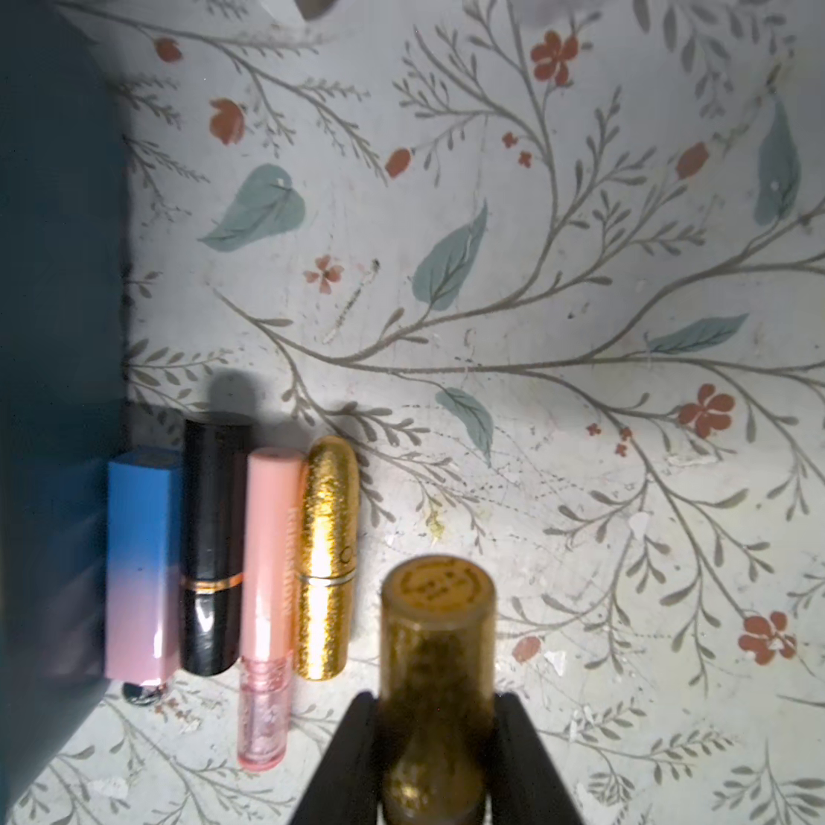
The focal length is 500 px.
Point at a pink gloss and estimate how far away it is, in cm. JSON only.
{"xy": [278, 467], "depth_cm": 15.3}
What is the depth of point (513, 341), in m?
0.156
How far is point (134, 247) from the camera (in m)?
0.158
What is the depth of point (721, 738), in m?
0.176
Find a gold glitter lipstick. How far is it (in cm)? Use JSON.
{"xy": [332, 470], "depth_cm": 15.1}
